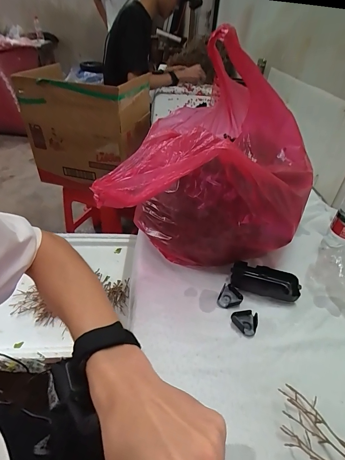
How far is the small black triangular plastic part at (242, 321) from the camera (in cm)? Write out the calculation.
Edges: (231, 320), (258, 320)
Real size ≈ 4.0 cm
Size in the image = 258 - 231 = 27 px
Focal length ≈ 270 px
Distance from the camera = focal length · real size / size in the image = 270 · 4.0 / 27 = 40.0 cm
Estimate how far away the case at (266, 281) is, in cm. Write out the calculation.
Edges: (231, 271), (301, 288)
Real size ≈ 12.3 cm
Size in the image = √((301 - 231)² + (288 - 271)²) = 72 px
Distance from the camera = focal length · real size / size in the image = 270 · 12.3 / 72 = 46.1 cm
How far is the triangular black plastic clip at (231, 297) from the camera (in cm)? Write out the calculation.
Edges: (217, 298), (243, 298)
Real size ≈ 4.2 cm
Size in the image = 243 - 217 = 26 px
Distance from the camera = focal length · real size / size in the image = 270 · 4.2 / 26 = 43.6 cm
